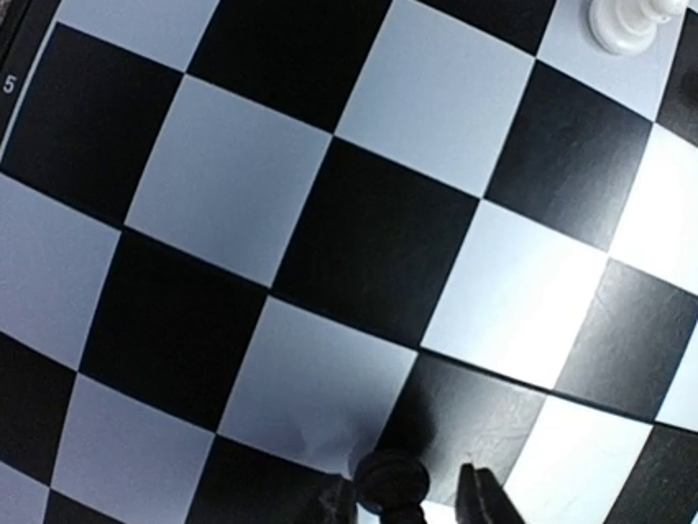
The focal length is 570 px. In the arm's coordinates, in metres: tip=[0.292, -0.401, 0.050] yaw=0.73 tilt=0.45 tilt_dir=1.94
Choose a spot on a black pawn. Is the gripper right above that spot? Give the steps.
Black pawn: pixel (393, 482)
Where the gripper would land: (405, 486)
Error right in the picture ≈ -0.001 m
Error up in the picture ≈ -0.001 m
Picture right, in the arm's axes = (cos(yaw), sin(yaw)) = (cos(0.73), sin(0.73)) = (0.745, 0.667)
Picture up, in the arm's axes = (-sin(yaw), cos(yaw)) = (-0.667, 0.745)
Move = error right * picture right + error up * picture up = -0.001 * (0.745, 0.667) + (-0.001) * (-0.667, 0.745) = (0.000, -0.001) m
Target = tip + move = (0.292, -0.401) + (0.000, -0.001) = (0.292, -0.402) m
Distance to move = sqrt(0.000^2 + (-0.001)^2) = 0.001 m
Lined up (within 0.02 m)? 0.001 < 0.02, so yes
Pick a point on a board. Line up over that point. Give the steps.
Board: pixel (312, 193)
Where the gripper would land: (405, 486)
Error right in the picture ≈ -0.015 m
Error up in the picture ≈ 0.055 m
Picture right, in the arm's axes = (cos(yaw), sin(yaw)) = (cos(0.73), sin(0.73)) = (0.745, 0.667)
Picture up, in the arm's axes = (-sin(yaw), cos(yaw)) = (-0.667, 0.745)
Move = error right * picture right + error up * picture up = -0.015 * (0.745, 0.667) + 0.055 * (-0.667, 0.745) = (-0.048, 0.031) m
Target = tip + move = (0.292, -0.401) + (-0.048, 0.031) = (0.244, -0.370) m
Distance to move = sqrt((-0.048)^2 + 0.031^2) = 0.057 m
Lined up before moving (within 0.02 m)? 0.057 >= 0.02, so no
